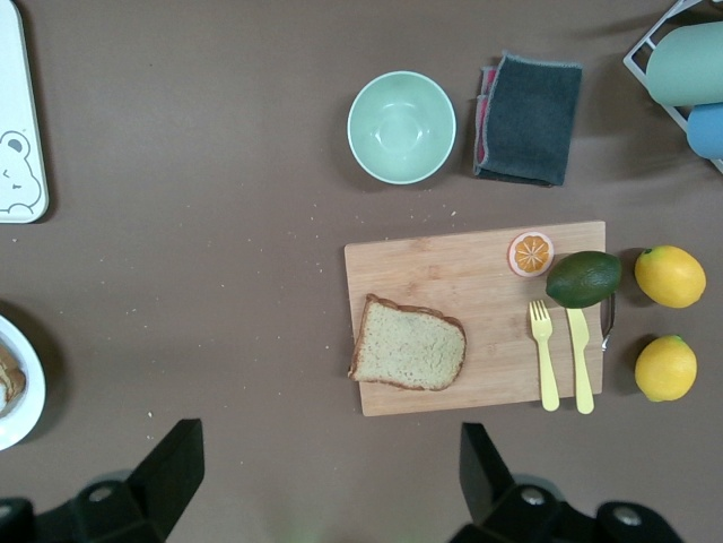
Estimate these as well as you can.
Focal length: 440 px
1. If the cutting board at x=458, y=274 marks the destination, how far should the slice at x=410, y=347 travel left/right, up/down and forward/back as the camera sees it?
right: 61 millimetres, then up: 94 millimetres, then back: 0 millimetres
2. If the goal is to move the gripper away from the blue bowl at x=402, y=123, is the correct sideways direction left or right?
left
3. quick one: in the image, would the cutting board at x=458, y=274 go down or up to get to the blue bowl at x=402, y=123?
up
